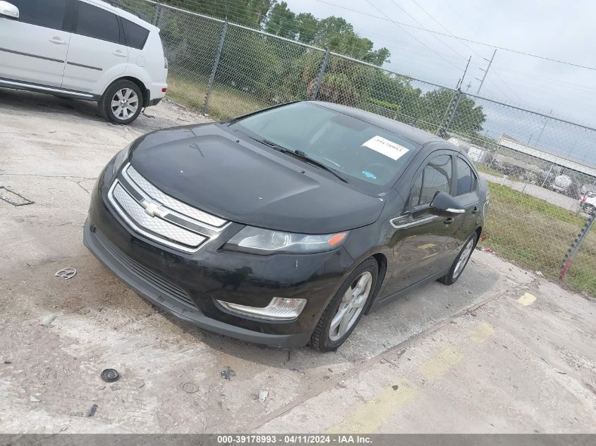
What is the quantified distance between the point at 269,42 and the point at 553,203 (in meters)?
6.88

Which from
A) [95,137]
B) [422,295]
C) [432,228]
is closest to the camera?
[432,228]

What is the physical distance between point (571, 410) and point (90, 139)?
251 inches

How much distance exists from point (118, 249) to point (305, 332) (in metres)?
1.23

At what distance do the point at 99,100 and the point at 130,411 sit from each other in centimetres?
661

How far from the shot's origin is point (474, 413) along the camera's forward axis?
11.4 ft

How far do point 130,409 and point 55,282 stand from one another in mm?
1258

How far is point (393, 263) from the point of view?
3797 millimetres

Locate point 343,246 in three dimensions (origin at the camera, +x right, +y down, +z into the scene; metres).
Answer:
(0.27, 0.14, 3.11)

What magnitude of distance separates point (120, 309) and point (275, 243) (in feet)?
3.85

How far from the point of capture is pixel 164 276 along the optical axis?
295 cm

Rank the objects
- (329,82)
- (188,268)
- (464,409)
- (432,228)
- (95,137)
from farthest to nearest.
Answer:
(329,82) → (95,137) → (432,228) → (464,409) → (188,268)

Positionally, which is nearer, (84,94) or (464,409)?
(464,409)

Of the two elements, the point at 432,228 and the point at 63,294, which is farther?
the point at 432,228

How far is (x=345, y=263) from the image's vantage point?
3.13 metres

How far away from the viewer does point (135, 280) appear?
3.09m

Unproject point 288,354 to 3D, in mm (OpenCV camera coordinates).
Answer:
(-61, 873, 3471)

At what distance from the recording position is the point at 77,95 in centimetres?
782

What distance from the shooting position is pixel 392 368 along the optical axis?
3740 millimetres

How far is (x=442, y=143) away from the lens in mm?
4711

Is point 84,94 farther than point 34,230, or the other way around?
point 84,94

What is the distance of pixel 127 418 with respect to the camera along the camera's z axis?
251 cm

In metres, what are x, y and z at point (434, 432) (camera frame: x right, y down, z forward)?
(0.82, 1.26, 3.15)
